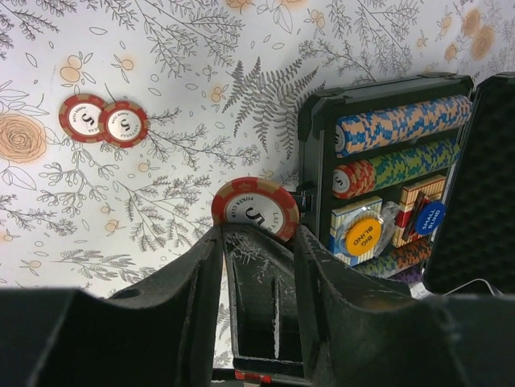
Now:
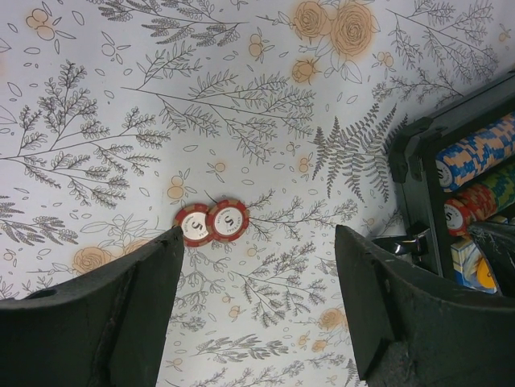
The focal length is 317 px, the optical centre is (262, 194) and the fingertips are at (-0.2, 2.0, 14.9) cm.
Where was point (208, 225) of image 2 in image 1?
[100, 122]
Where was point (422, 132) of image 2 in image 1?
[331, 96]
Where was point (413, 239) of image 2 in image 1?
[300, 195]
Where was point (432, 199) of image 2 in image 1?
[324, 160]
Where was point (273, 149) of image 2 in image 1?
[188, 66]
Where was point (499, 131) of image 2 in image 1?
[392, 116]
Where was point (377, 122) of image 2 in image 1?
[297, 79]
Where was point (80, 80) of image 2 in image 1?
out of view
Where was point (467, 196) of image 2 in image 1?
[354, 168]
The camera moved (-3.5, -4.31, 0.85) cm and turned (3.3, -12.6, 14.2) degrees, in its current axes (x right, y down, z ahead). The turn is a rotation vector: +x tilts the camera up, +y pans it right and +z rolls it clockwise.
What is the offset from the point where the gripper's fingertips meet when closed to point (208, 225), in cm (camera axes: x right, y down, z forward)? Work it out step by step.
Match in image 1: (100, 122)
Lens distortion: small
Without the rotation = (100, 122) rotated by (-3.3, 12.6, -14.2) degrees = (171, 176)
Shift in y = 176 - 225 = -49 px
Pixels from centre = 176 - 194 = -18 px
Depth = (focal length × move down - pixels from centre × move ahead) / shift = (317 × (-4.31) - (-18) × 0.85) / (-49) = (-1366.27 - (-15.3)) / (-49) = -1350.97 / (-49) = 27.6 cm
Right of the camera = (x - centre x) × depth / focal length = (208 - 262) × 27.6 / 317 = -4.7 cm
Down from the camera = (y - centre y) × depth / focal length = (225 - 194) × 27.6 / 317 = 2.7 cm
From the fingertips = (right, down, depth) - fingertips = (-4.7, 2.7, 27.6) - (-0.2, 2.0, 14.9) = (-4.5, 0.7, 12.7) cm
Between the fingers? no
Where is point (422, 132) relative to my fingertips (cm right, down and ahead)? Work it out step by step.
Match in image 1: (331, 96)
Lens distortion: small
Without the rotation = (331, 96) rotated by (-3.3, 12.6, -14.2) degrees = (380, 86)
Shift in y = 86 - 132 = -46 px
Pixels from centre = 86 - 194 = -108 px
Depth = (focal length × move down - pixels from centre × move ahead) / shift = (317 × (-4.31) - (-108) × 0.85) / (-46) = (-1366.27 - (-91.8)) / (-46) = -1274.47 / (-46) = 27.7 cm
Right of the camera ≈ 14.1 cm
Down from the camera ≈ -5.5 cm
From the fingertips = (right, down, depth) - fingertips = (14.1, -5.5, 27.7) - (-0.2, 2.0, 14.9) = (14.3, -7.5, 12.8) cm
Between the fingers? no
